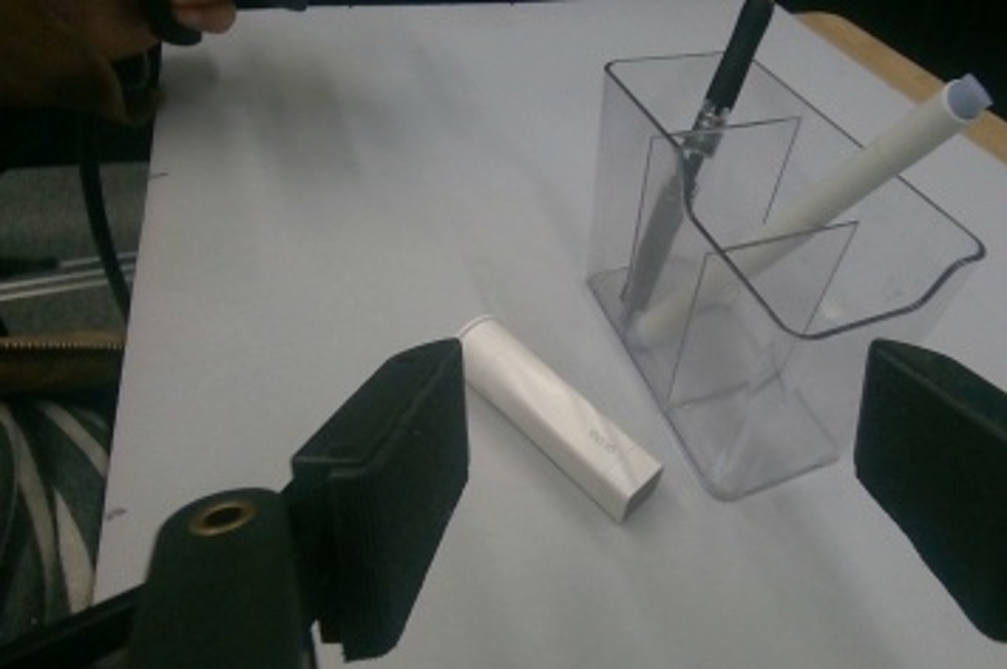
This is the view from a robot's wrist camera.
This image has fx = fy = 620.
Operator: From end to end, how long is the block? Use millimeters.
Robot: 88 mm
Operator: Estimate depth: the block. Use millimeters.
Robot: 212 mm
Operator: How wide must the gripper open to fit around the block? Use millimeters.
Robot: 24 mm
